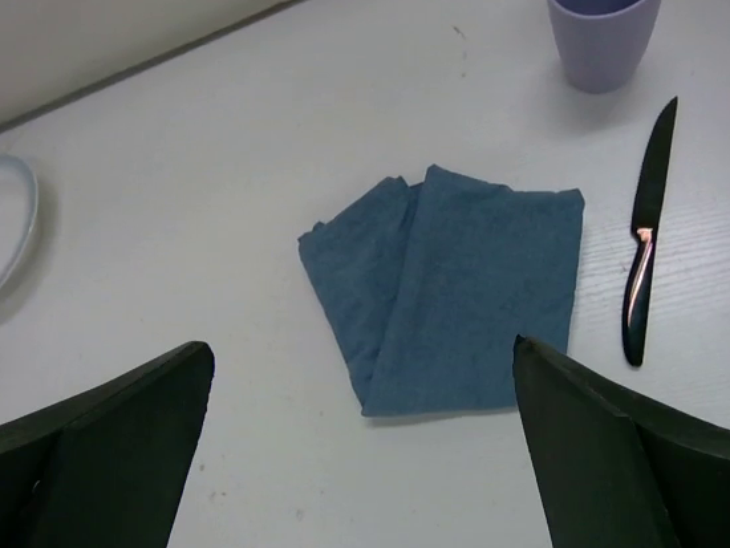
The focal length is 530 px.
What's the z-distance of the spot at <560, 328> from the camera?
Approx. 0.385m.

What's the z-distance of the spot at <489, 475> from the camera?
Approx. 0.382m.

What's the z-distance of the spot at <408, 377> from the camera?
Approx. 0.412m.

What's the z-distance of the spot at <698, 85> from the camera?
Approx. 0.408m.

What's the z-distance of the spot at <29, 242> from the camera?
Approx. 0.641m.

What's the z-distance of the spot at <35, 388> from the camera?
Approx. 0.583m.

